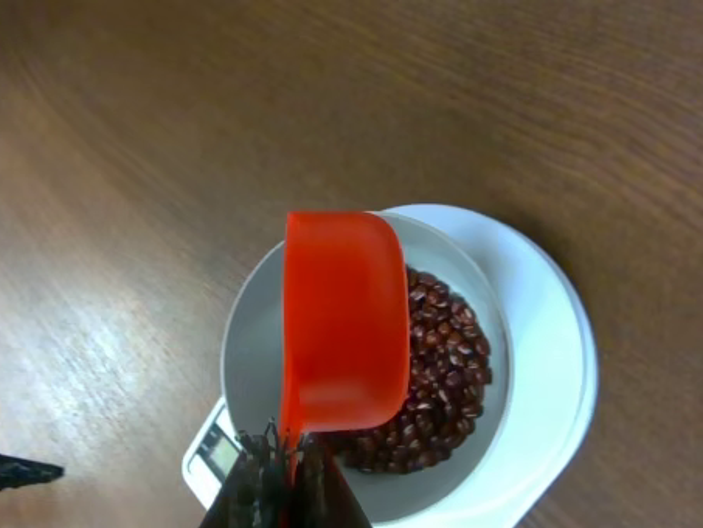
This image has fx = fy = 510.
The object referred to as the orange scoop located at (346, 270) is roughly 47mm long.
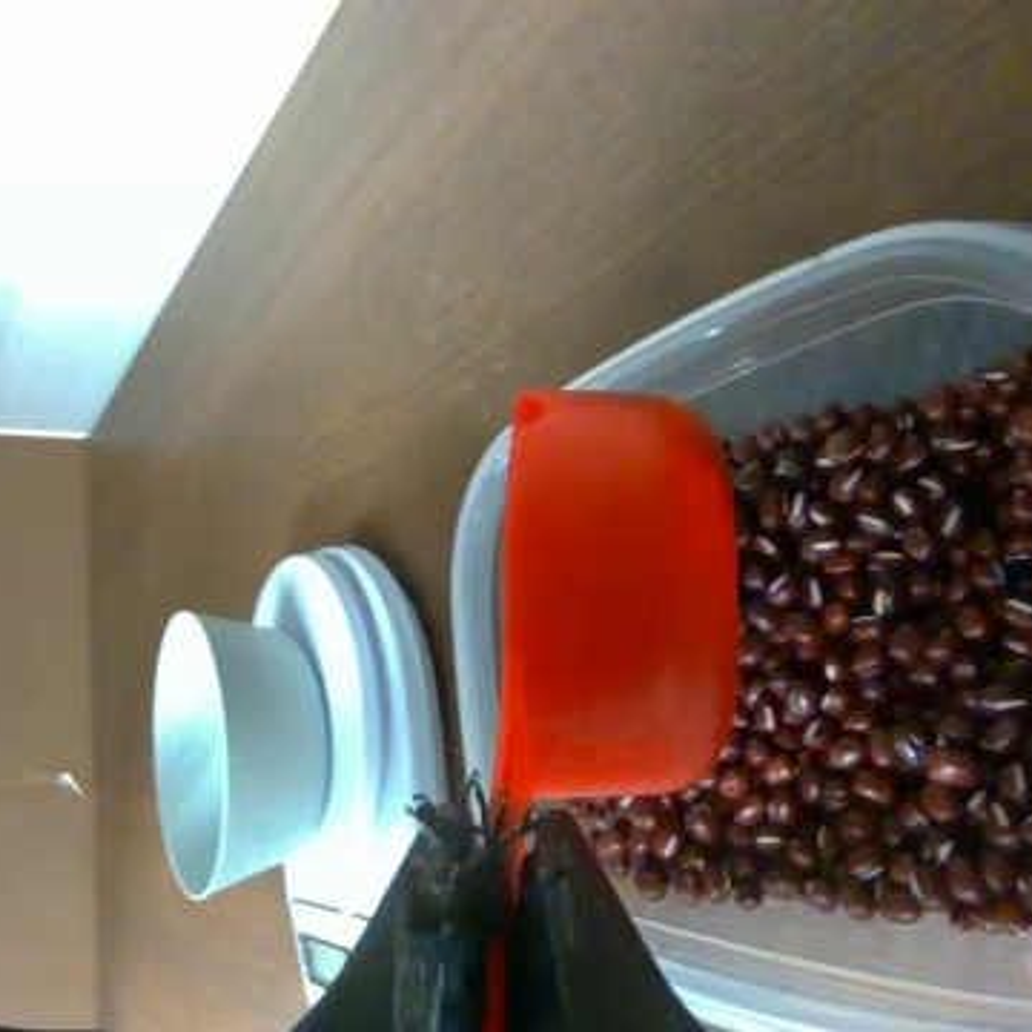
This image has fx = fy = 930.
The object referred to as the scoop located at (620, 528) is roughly 49mm long.
